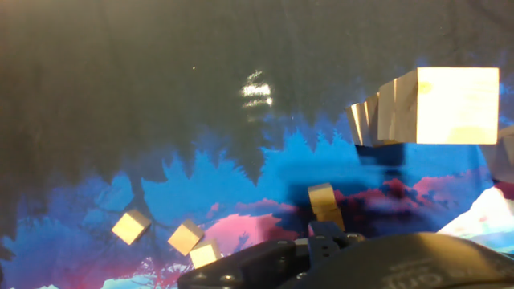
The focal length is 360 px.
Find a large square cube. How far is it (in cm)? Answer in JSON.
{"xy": [445, 97], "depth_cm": 23.7}
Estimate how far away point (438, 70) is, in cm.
23.6
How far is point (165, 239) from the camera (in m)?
0.49
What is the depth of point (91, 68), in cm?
48.5
